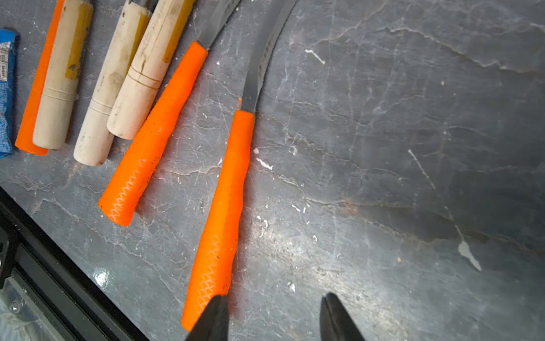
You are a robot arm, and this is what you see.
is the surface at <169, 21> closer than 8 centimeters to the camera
No
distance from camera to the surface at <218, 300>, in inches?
3.6
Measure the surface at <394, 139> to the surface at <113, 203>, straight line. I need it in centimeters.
20.5
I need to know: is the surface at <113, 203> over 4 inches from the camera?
Yes
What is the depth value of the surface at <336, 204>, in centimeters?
17.1
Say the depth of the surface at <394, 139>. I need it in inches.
6.1
